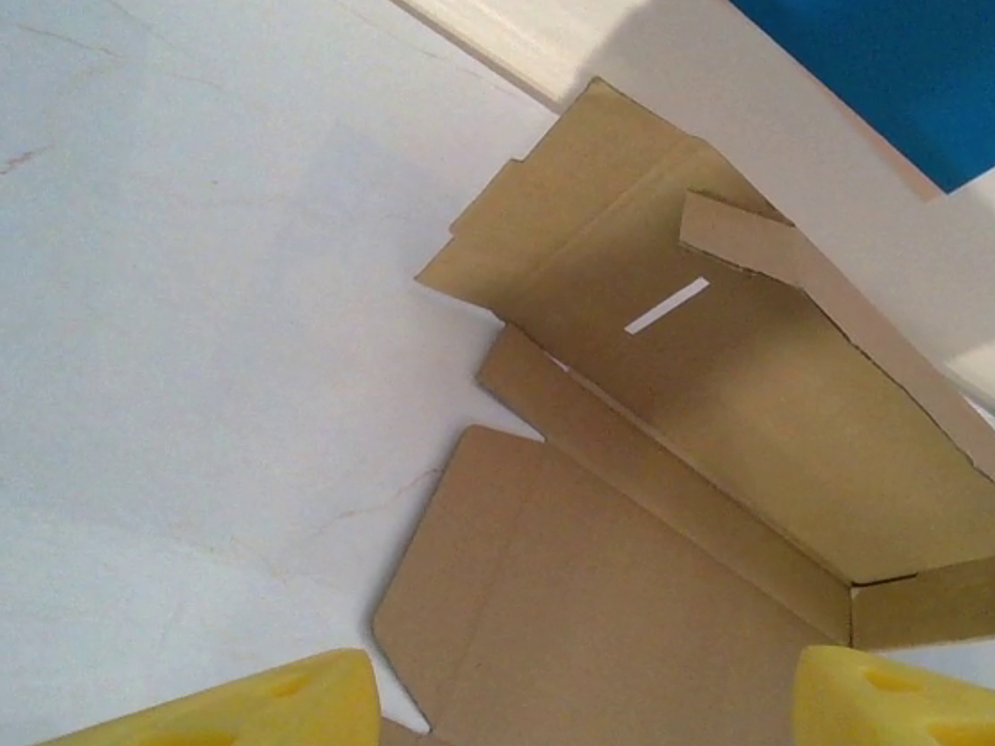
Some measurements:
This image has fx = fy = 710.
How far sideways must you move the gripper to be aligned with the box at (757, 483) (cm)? right: 11 centimeters
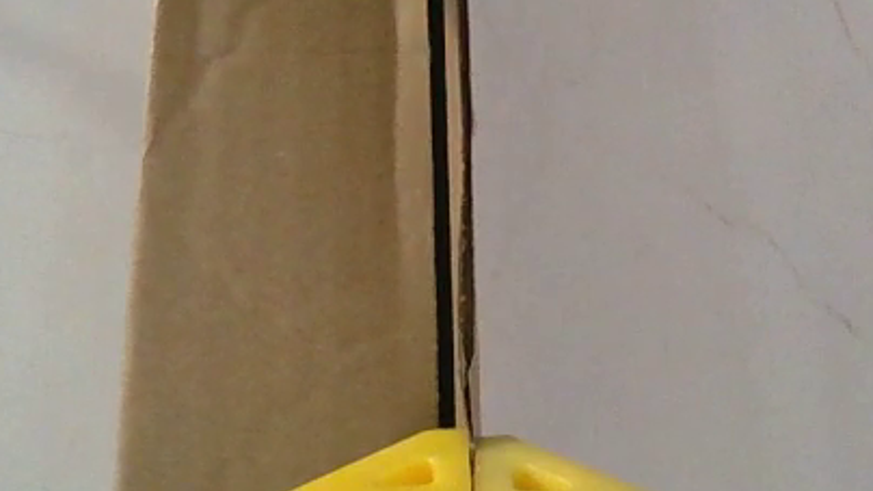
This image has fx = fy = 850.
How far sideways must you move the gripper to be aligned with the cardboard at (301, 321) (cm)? left: 3 centimeters
